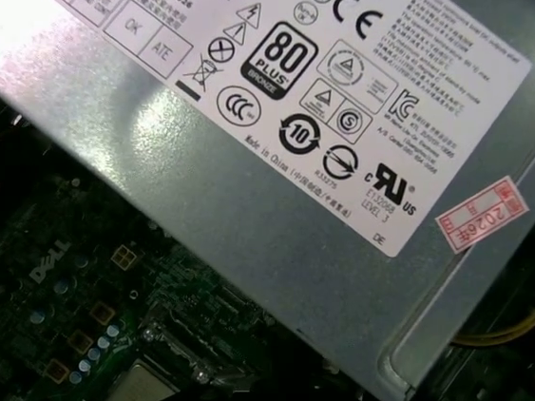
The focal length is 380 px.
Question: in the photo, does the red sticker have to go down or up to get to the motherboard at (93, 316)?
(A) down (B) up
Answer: (A)

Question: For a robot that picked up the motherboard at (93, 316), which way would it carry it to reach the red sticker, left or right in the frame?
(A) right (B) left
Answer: (A)

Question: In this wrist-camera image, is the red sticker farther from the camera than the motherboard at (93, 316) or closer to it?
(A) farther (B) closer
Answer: (B)

